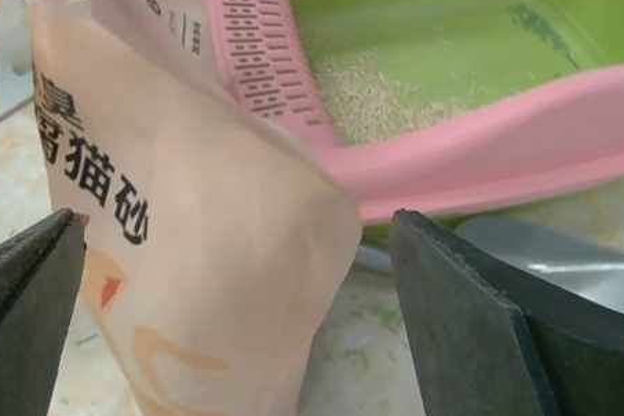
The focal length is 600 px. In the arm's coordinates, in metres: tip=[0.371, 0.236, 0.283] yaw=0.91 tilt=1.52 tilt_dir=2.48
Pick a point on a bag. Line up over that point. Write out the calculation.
Bag: pixel (225, 226)
Spot straight below the gripper: (240, 323)
Error right in the image: about -0.005 m
Error up in the image: about 0.021 m
Image right, in the arm's axes = (cos(yaw), sin(yaw)) = (cos(0.91), sin(0.91)) = (0.614, 0.790)
Image up, in the arm's axes = (-sin(yaw), cos(yaw)) = (-0.790, 0.614)
Move = error right * image right + error up * image up = -0.005 * (0.614, 0.790) + 0.021 * (-0.790, 0.614) = (-0.020, 0.009) m
Goal = tip + move = (0.371, 0.236) + (-0.020, 0.009) = (0.351, 0.245) m
Distance to move = sqrt((-0.020)^2 + 0.009^2) = 0.022 m
Lined up before moving (within 0.02 m)? 0.022 >= 0.02, so no
